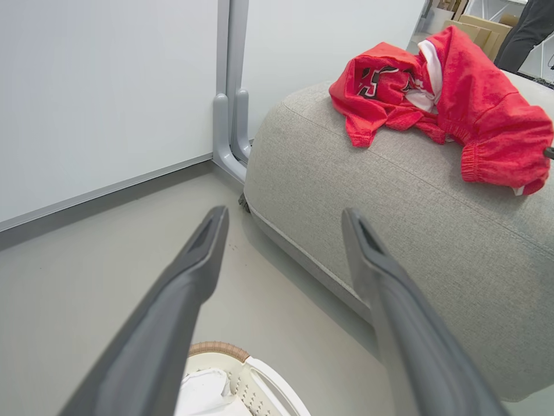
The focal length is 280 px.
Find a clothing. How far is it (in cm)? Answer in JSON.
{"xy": [438, 91], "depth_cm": 36.5}
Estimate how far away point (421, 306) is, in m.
0.07
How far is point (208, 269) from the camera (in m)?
0.08
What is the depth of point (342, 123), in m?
0.42
